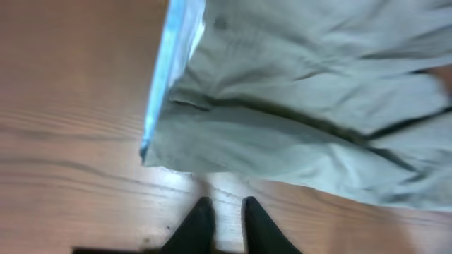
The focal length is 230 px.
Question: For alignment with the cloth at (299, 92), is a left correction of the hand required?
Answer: no

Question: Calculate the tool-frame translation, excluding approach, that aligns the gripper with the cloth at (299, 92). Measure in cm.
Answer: Right: 10.1 cm, down: 2.5 cm.

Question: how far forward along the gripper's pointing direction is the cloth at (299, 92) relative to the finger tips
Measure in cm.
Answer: 23.9 cm.

